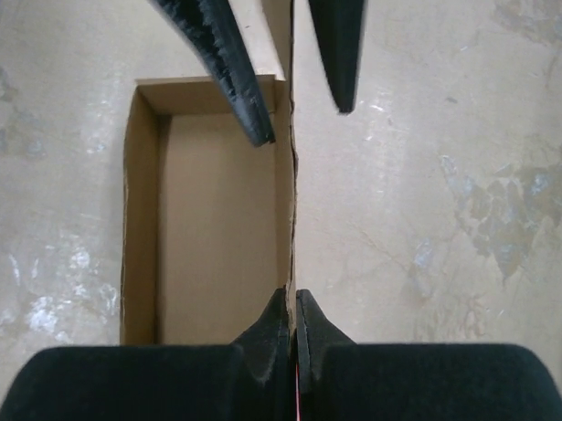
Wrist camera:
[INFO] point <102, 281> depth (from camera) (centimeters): 28.2
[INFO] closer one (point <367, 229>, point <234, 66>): point <234, 66>
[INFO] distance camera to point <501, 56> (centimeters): 35.6
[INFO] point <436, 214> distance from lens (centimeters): 32.3
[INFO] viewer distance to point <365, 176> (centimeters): 32.0
